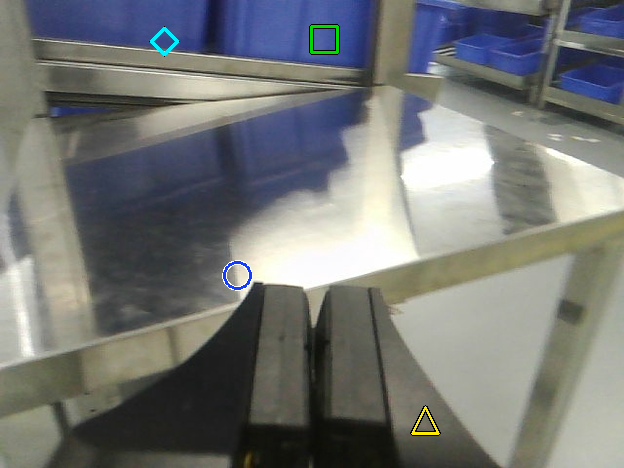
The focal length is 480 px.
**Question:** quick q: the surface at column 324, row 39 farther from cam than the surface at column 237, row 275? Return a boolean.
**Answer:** true

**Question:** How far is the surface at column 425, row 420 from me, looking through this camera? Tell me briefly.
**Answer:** 7.0 cm or so.

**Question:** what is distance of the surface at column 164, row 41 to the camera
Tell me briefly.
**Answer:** That's 77.5 cm.

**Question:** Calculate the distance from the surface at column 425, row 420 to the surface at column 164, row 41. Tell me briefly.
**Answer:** Around 80.3 cm.

